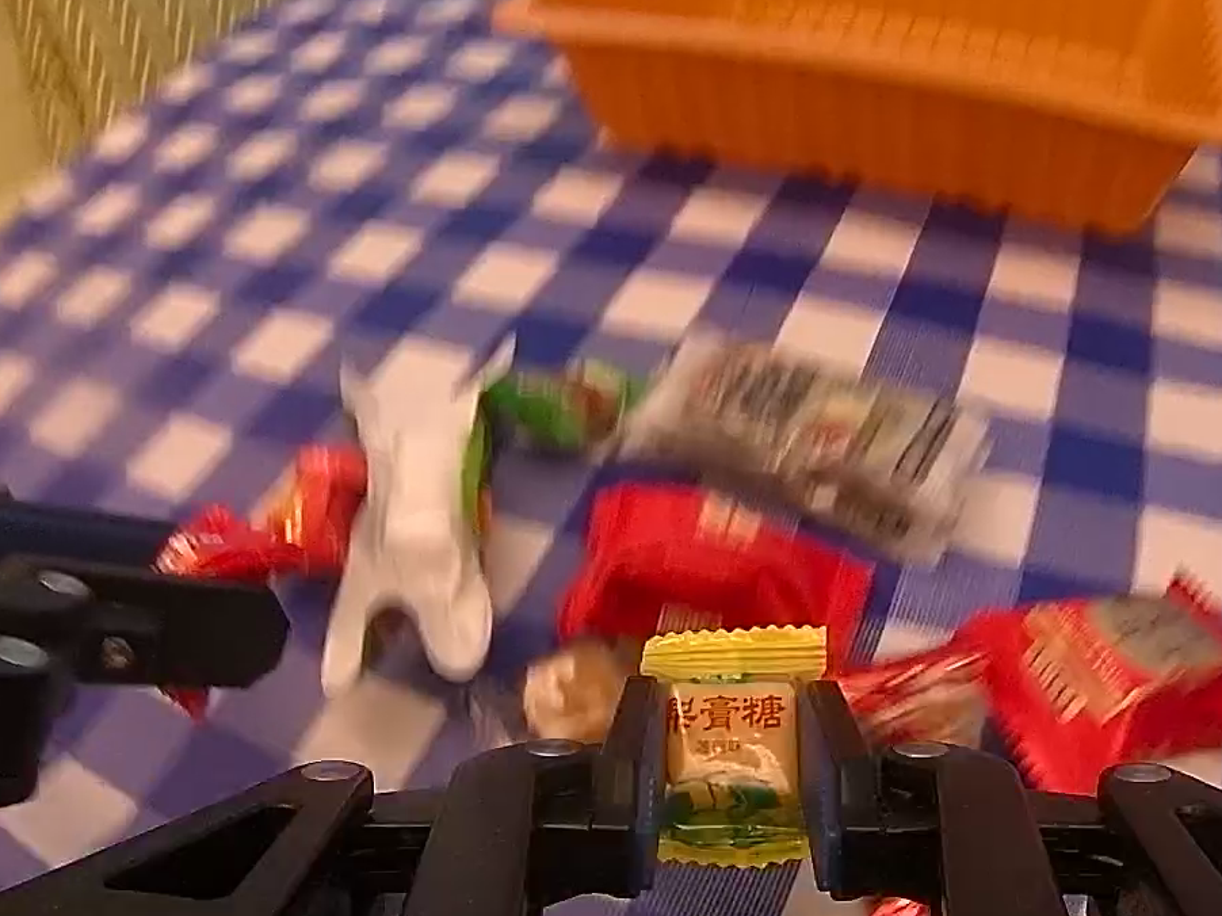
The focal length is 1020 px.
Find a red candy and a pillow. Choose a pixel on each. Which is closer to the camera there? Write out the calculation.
Red candy: pixel (668, 554), depth ≈ 21.4 cm
Pillow: pixel (111, 4), depth ≈ 100.1 cm
Comparison: 21.4 < 100.1
Closer: red candy
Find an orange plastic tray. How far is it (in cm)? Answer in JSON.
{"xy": [850, 58], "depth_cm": 30.8}
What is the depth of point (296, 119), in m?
0.436
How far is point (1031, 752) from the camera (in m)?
0.180
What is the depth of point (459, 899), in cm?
6.8
